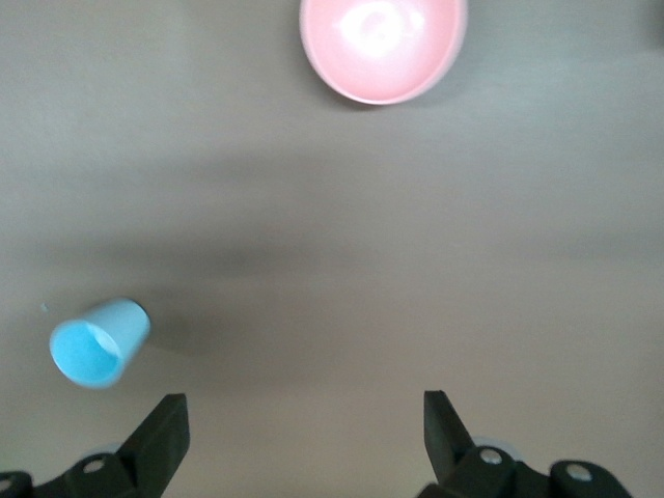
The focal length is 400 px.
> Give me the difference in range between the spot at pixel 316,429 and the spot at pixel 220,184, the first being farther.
Approx. 0.094 meters.
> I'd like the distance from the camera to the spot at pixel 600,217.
Approx. 0.427 meters.
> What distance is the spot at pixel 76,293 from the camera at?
Approx. 0.497 meters.
